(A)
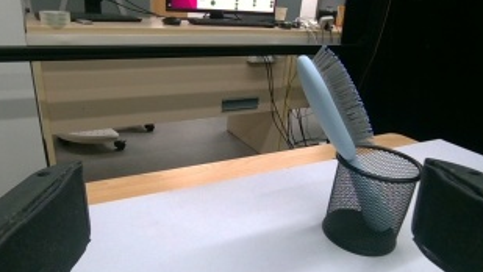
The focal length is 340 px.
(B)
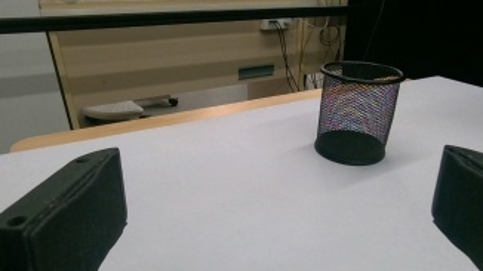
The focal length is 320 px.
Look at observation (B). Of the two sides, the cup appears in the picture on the right.
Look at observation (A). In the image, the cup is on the right.
